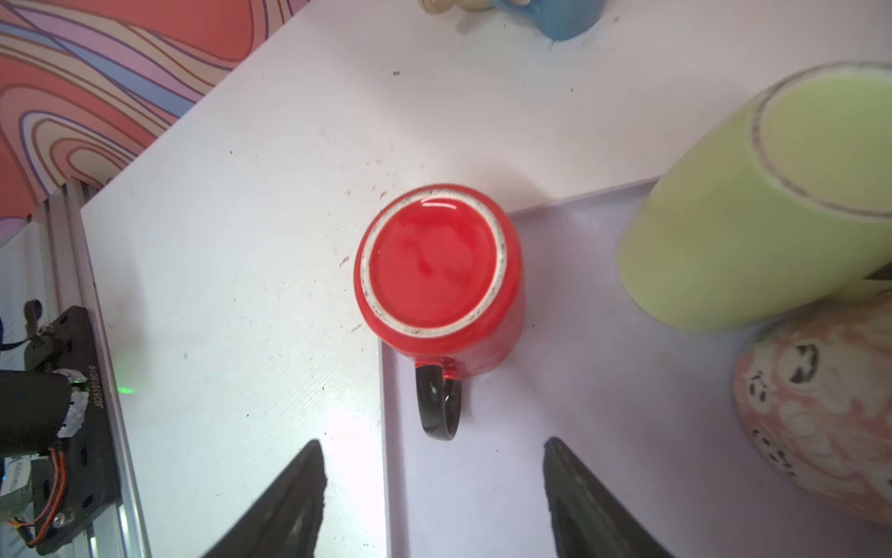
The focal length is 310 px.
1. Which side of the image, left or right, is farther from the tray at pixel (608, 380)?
left
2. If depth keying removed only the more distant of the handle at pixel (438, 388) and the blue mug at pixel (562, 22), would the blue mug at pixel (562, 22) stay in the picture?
no
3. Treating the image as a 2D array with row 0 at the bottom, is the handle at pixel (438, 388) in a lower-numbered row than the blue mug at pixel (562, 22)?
yes
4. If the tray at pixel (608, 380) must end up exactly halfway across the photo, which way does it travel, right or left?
left
